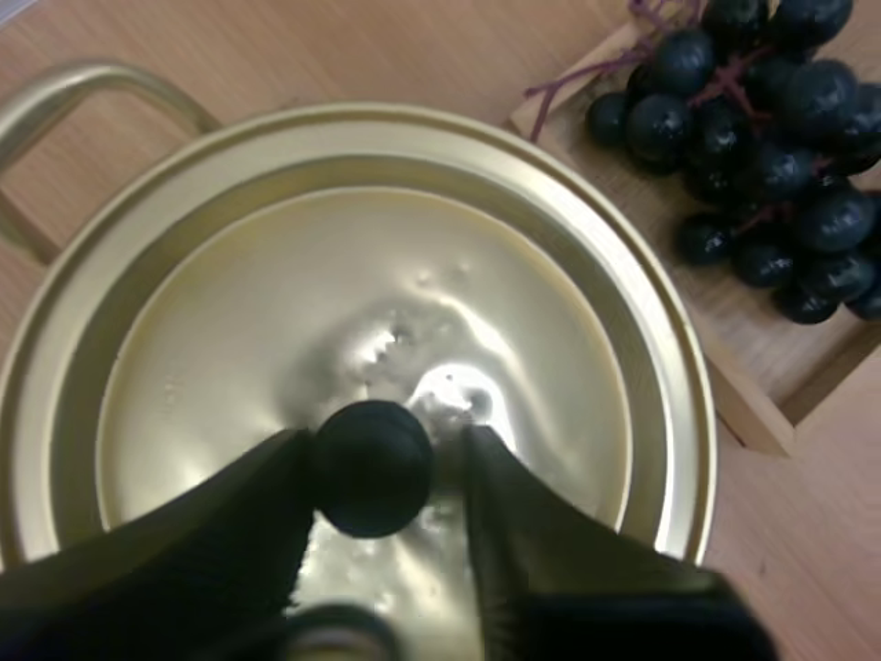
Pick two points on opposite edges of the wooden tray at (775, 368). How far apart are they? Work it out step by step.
Physical size: about 15.1 cm
Opposite edges: (548, 112), (830, 404)
Size in the image = sqrt((830 - 548)^2 + (404 - 112)^2) = 406 px
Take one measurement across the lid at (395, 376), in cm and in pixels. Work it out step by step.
Physical size: about 16.5 cm
Opposite edges: (37, 296), (713, 448)
Size in the image = sqrt((713 - 37)^2 + (448 - 296)^2) = 693 px
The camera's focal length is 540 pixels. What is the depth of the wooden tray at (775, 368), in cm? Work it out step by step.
Distance = focal length * physical size / size in the image = 540 * 15.1 / 406 = 20.1 cm
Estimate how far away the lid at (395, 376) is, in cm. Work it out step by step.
Distance = focal length * physical size / size in the image = 540 * 16.5 / 693 = 12.9 cm
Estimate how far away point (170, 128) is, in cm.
20.1
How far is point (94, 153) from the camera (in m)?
0.198
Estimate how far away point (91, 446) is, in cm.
12.7
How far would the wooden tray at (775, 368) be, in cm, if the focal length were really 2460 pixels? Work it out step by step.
Distance = focal length * physical size / size in the image = 2460 * 15.1 / 406 = 91.5 cm
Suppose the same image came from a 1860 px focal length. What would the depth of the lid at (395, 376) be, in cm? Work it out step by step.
Distance = focal length * physical size / size in the image = 1860 * 16.5 / 693 = 44.3 cm
